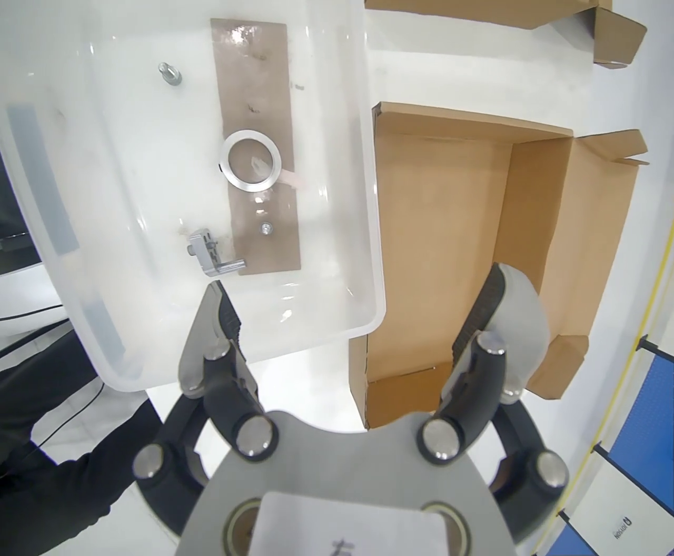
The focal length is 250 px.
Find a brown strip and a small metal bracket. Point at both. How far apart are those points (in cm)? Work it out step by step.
Brown strip: at (254, 101), depth: about 20.5 cm
Small metal bracket: at (207, 254), depth: about 21.1 cm
Gap in the image plane: about 13.5 cm
Depth gap = 21.1 - 20.5 = 0.6 cm
Straight-line distance = sqrt(gap in the image plane^2 + depth gap^2) = sqrt(13.5^2 + 0.6^2) = 13.5 cm
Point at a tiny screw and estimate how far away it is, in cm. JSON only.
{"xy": [266, 229], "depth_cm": 24.1}
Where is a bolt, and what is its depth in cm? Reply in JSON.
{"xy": [168, 73], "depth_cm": 17.0}
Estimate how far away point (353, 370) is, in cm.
30.4
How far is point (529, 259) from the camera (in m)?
0.298
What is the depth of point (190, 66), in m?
0.183
